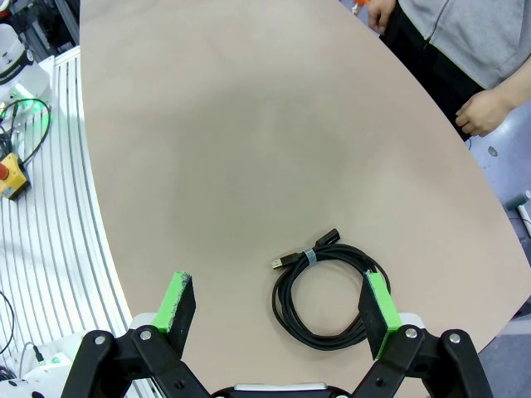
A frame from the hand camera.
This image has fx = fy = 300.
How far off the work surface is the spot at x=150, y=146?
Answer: 0.0 centimeters
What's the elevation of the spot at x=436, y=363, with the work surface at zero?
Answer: 27.7 centimeters
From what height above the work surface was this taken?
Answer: 37.6 centimeters
